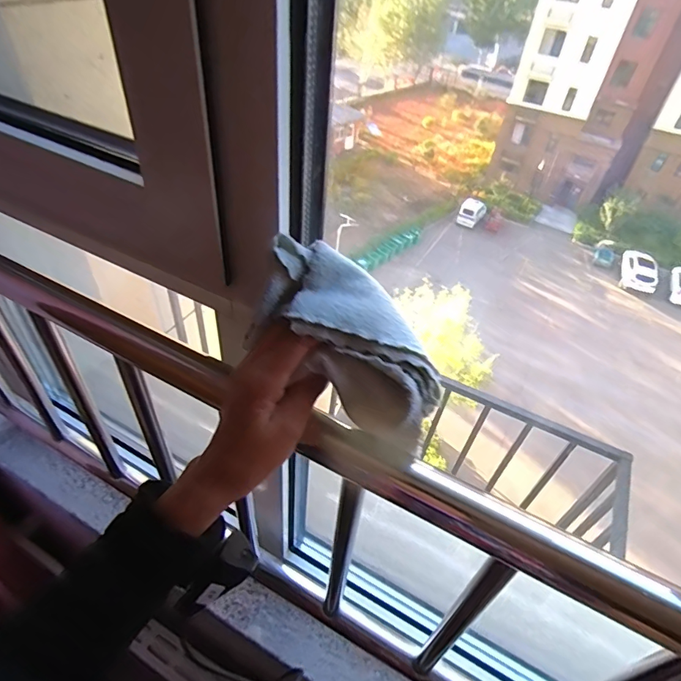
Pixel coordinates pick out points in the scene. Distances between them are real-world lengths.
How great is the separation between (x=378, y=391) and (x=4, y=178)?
0.493m

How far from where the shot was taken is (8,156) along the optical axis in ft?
1.507

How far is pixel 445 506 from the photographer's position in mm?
333

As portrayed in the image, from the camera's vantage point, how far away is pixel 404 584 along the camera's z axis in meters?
0.743

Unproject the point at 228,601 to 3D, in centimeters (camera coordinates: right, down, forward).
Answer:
(-17.0, 39.6, 69.9)

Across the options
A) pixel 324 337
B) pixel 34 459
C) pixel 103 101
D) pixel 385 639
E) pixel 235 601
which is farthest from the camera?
pixel 34 459

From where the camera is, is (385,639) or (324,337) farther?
(385,639)

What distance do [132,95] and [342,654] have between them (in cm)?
73.6

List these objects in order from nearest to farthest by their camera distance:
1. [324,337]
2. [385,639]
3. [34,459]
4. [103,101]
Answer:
[324,337]
[103,101]
[385,639]
[34,459]

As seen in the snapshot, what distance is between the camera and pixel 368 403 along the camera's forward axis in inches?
11.71

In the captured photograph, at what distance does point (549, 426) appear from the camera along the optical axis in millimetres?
1251

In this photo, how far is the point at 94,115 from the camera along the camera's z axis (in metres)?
0.415

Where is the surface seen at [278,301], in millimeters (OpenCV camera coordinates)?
(-43, -26, 318)

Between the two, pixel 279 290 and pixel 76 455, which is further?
pixel 76 455

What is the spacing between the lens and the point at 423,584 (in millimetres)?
740

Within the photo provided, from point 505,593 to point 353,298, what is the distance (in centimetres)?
66.3

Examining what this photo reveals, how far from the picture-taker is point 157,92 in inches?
16.94

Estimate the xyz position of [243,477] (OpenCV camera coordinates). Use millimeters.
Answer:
(-64, 92, 307)

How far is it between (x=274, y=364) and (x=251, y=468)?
0.236 feet

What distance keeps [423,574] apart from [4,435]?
0.794m

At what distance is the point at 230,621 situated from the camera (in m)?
0.682

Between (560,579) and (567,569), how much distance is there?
0.47 inches

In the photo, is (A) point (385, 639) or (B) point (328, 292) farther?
(A) point (385, 639)
